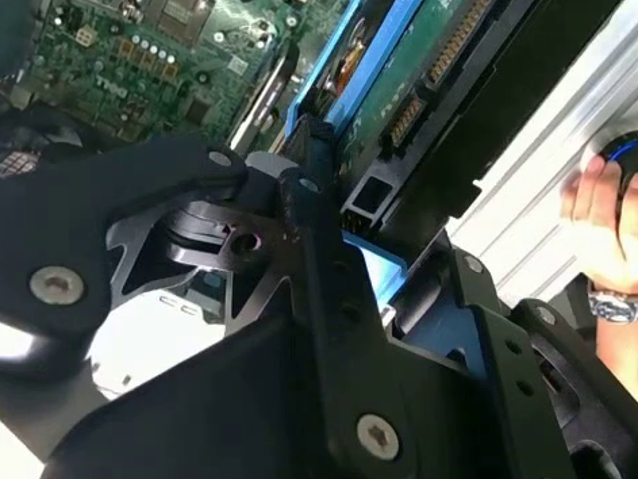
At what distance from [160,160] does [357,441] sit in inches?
2.44

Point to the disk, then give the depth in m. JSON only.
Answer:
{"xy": [438, 58], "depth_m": 0.108}

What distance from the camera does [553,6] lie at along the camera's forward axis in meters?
0.097

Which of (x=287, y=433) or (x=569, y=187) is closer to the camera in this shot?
(x=287, y=433)

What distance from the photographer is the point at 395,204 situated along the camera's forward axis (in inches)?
4.83

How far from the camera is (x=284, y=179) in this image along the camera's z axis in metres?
0.120

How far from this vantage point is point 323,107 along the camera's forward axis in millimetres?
170

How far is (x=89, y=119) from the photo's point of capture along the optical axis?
1.464 ft

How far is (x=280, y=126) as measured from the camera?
1.418 feet

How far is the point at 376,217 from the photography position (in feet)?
0.409

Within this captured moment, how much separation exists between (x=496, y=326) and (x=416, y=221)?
0.034 m

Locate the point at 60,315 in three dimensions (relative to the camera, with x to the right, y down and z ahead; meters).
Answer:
(-0.031, 0.009, 0.065)

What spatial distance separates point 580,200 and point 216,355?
0.450 metres

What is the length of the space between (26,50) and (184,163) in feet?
1.303

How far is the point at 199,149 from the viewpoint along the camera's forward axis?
0.108 m

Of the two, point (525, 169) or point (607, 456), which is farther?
point (525, 169)

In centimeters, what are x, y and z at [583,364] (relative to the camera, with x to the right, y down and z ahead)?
(5.2, 2.5, 10.7)

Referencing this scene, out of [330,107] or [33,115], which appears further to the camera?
[33,115]
